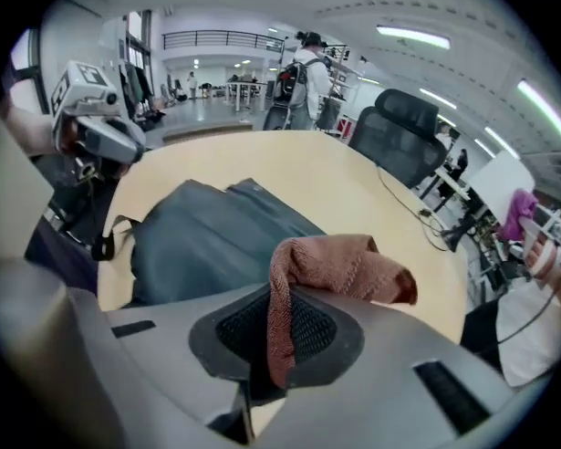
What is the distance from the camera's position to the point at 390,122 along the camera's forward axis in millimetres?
463

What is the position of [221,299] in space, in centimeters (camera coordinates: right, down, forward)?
(-3.5, 4.5, 7.3)

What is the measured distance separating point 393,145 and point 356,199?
1.584ft

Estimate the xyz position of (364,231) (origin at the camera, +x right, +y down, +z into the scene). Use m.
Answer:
(0.181, 0.016, 0.271)

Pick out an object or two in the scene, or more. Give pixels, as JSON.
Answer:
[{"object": "rust-brown knitted cloth", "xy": [344, 267]}]

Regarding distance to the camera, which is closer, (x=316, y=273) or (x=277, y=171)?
(x=316, y=273)

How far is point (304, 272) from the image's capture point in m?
0.101

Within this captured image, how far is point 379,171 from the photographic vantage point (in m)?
0.506

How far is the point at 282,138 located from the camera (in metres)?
0.543

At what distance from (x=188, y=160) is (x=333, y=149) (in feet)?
1.920

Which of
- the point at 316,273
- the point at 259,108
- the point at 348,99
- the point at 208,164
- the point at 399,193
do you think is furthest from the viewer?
the point at 259,108

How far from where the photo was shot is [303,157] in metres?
0.447

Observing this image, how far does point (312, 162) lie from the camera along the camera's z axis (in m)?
0.431

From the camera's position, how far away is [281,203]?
0.896 ft

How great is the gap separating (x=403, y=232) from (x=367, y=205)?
122mm

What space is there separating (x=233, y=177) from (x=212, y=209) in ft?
0.512

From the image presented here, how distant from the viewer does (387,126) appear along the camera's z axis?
48.5 cm

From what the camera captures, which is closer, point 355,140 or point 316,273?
point 316,273
